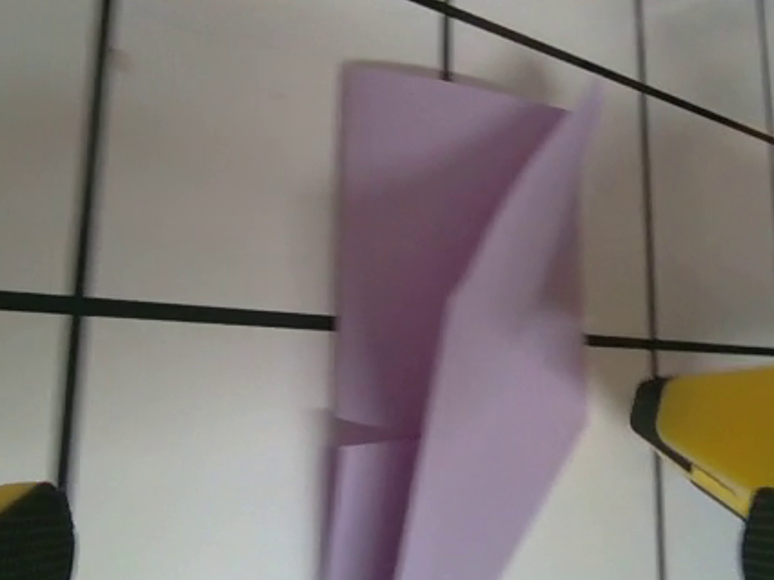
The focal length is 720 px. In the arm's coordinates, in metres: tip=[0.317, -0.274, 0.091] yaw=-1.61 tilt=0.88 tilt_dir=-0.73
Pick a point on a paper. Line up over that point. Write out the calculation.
Paper: pixel (458, 344)
Where the gripper would land: (176, 464)
Gap right in the image ~ 0.081 m
Gap up in the image ~ 0.029 m
Image right, in the arm's axes = (cos(yaw), sin(yaw)) = (cos(-1.61), sin(-1.61)) = (-0.039, -0.999)
Image up, in the arm's axes = (-sin(yaw), cos(yaw)) = (0.999, -0.039)
Move = gap right * image right + gap up * image up = 0.081 * (-0.039, -0.999) + 0.029 * (0.999, -0.039) = (0.026, -0.082) m
Target = tip + move = (0.317, -0.274) + (0.026, -0.082) = (0.343, -0.356) m
Length of the move = sqrt(0.026**2 + (-0.082)**2) = 0.086 m
Lined up already (within 0.02 m)? 0.086 >= 0.02, so no
